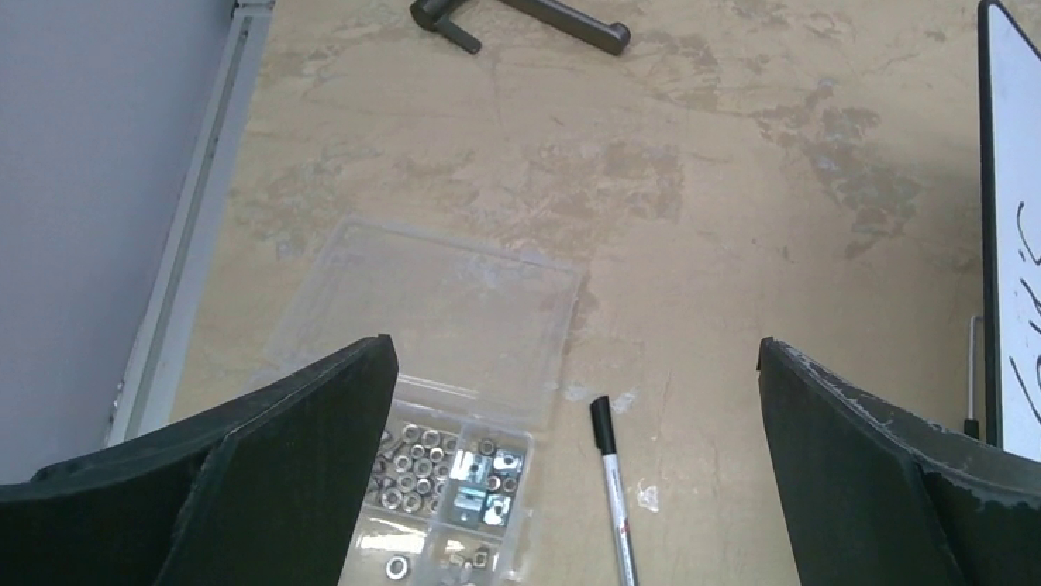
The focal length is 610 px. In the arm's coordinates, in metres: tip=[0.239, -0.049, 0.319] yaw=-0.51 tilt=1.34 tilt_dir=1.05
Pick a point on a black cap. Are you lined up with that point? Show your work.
Black cap: at (602, 413)
Spot straight below the gripper: (566, 502)
Offset right in the image ≈ 0.024 m
Offset up in the image ≈ 0.059 m
Image right, in the arm's axes = (cos(yaw), sin(yaw)) = (cos(-0.51), sin(-0.51)) = (0.873, -0.488)
Image up, in the arm's axes = (-sin(yaw), cos(yaw)) = (0.488, 0.873)
Move = offset right · image right + offset up · image up = 0.024 · (0.873, -0.488) + 0.059 · (0.488, 0.873) = (0.050, 0.040) m
New position = tip + move = (0.239, -0.049) + (0.050, 0.040) = (0.289, -0.009) m
Length of the move = √(0.050² + 0.040²) = 0.064 m
Lined up (within 0.02 m)? 0.064 ≥ 0.02, so no
